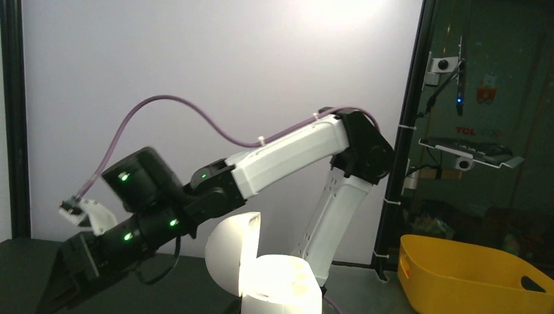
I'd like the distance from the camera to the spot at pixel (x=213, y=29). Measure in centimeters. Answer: around 71.2 cm
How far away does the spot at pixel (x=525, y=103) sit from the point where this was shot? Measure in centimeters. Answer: around 248.5 cm
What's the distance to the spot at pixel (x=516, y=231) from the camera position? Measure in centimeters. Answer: around 277.8 cm
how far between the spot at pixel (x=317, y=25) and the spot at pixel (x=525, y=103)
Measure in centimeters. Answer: around 274.1 cm
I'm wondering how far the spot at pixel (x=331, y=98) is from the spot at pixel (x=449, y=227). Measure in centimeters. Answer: around 271.8 cm
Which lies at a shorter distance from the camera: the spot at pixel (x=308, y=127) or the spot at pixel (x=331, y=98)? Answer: the spot at pixel (x=308, y=127)
